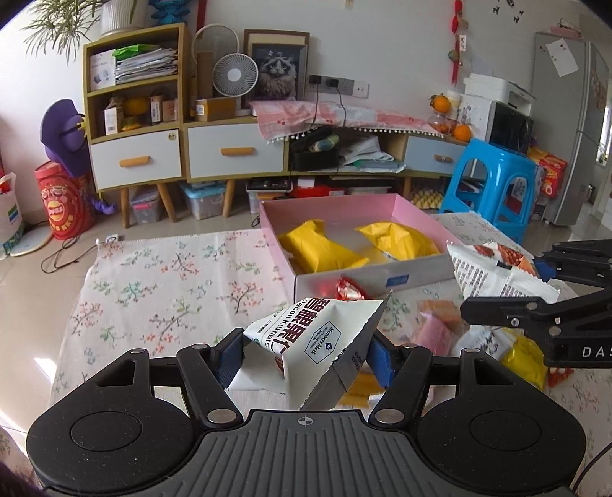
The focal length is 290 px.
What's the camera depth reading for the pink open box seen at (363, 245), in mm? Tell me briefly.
424 mm, roughly.

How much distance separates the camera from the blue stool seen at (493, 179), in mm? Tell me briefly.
About 955 mm from the camera.

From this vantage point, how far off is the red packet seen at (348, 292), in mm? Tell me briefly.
Depth: 289 mm.

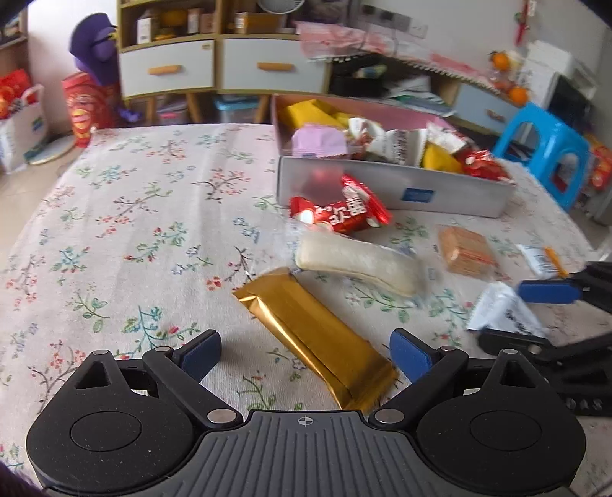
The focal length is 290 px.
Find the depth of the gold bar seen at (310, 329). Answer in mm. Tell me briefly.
Looks like 154 mm.

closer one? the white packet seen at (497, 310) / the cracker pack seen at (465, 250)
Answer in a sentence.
That's the white packet.

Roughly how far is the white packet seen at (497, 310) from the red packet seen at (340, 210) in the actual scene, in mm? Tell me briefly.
Best guess: 133 mm.

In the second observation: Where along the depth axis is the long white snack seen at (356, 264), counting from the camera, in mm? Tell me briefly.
Depth: 176 mm.

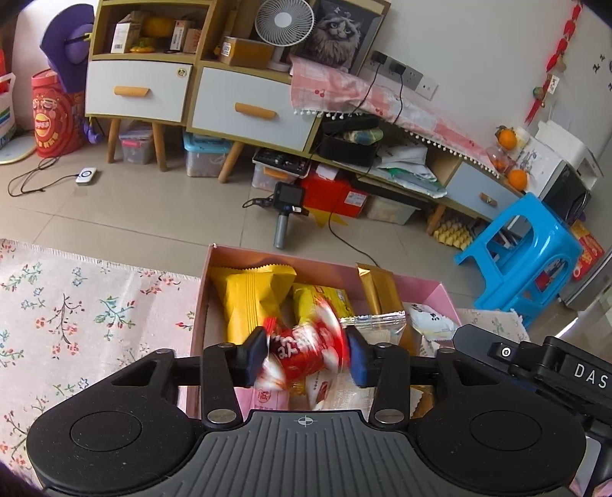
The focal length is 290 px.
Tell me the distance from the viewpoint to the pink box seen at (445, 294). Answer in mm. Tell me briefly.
Depth: 289 mm.

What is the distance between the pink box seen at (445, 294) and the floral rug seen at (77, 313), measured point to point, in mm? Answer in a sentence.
That's roughly 363 mm.

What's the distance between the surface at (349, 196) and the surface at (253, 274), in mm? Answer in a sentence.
I get 821 mm.

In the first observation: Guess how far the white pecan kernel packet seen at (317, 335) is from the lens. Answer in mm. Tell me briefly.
Looks like 118 mm.

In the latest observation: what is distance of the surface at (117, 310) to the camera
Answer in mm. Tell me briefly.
About 198 mm from the camera.

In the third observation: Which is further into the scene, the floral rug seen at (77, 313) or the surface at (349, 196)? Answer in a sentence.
That would be the surface at (349, 196).

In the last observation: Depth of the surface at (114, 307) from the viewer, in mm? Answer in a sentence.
I'd say 199 mm.

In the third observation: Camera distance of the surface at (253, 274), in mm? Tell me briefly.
Depth: 222 mm.

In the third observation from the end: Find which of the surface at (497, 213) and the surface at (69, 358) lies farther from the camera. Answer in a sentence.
The surface at (497, 213) is the more distant one.

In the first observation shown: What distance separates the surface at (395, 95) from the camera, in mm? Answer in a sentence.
I'd estimate 1255 mm.

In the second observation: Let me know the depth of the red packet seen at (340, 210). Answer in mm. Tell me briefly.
Roughly 198 mm from the viewpoint.

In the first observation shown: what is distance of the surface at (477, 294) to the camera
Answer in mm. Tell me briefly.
Looks like 140 mm.

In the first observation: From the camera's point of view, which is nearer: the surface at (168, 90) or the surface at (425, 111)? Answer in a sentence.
The surface at (168, 90) sits closer.

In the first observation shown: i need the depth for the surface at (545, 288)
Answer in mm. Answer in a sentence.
I'd say 110 mm.

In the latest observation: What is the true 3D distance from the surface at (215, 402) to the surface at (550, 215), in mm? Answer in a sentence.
My estimate is 1114 mm.

